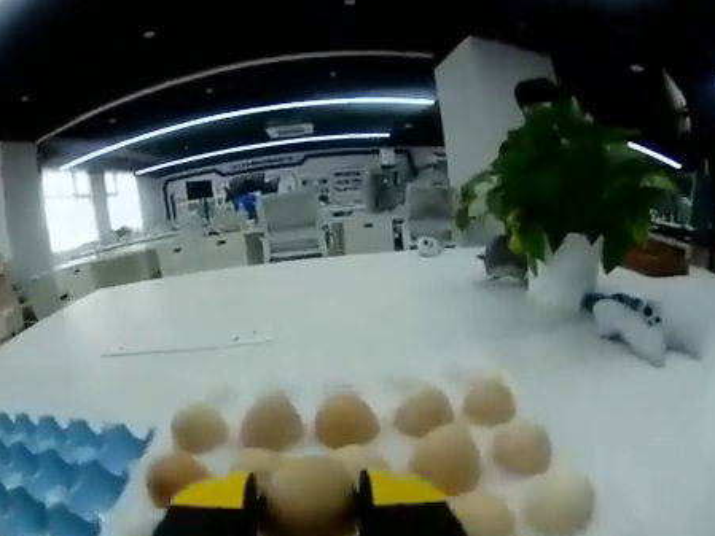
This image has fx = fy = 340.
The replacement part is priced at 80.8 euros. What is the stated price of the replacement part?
80.8 euros
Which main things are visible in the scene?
Eggs, a blue tray, a potted plant, a game controller, chairs and a white table
What distance separates the spot at (473, 352) from the smooth tan egg at (308, 497)? Reply in plain English.
About 0.323 m, straight-line.
The smooth tan egg at (308, 497) is how far from the camera? Reply in plain English.
Estimated at 0.085 m.
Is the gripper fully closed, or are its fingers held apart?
Its fingers are held apart
How much farther than the spot at (61, 501) is the potted plant at (570, 186) from the camera? Reply in plain English.
0.283 m.
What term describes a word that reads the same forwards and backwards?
A palindrome
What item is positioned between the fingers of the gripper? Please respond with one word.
Egg
Checking: how far is the spot at (50, 233) from the potted plant at (570, 186)? Reply in plain English.
My estimate is 5.602 m.
